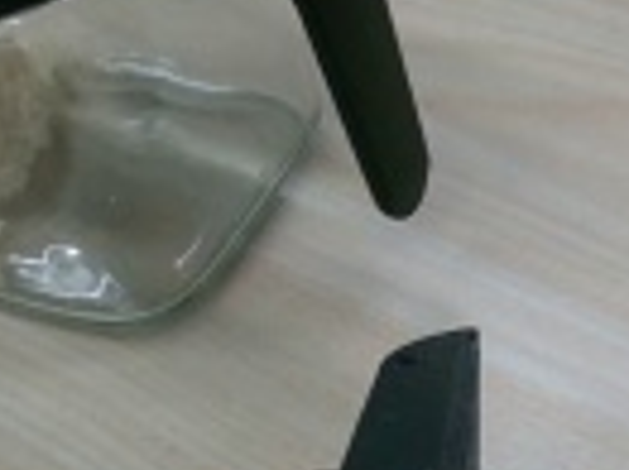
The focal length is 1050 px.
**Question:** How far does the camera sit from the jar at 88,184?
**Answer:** 22.5 cm

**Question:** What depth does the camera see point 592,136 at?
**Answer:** 21.2 cm

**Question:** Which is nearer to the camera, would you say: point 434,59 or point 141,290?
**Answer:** point 141,290

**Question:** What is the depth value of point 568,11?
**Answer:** 24.3 cm

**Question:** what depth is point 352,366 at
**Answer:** 18.2 cm

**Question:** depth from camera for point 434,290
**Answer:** 19.1 cm

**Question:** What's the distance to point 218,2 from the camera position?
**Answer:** 26.6 cm

